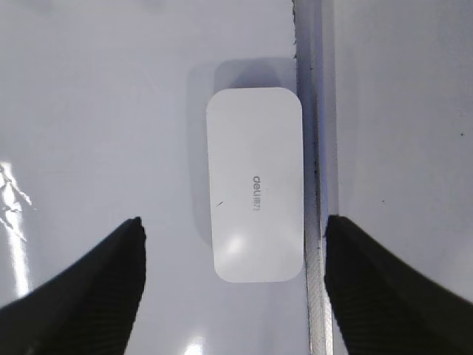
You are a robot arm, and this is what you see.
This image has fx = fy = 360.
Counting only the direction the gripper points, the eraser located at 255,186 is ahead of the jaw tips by 0.11 m.
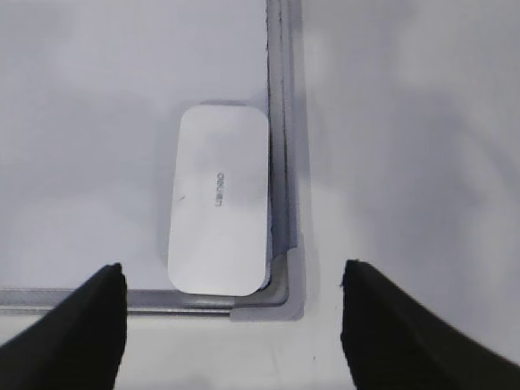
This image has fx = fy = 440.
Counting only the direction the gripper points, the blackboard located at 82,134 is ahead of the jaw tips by 0.23 m.
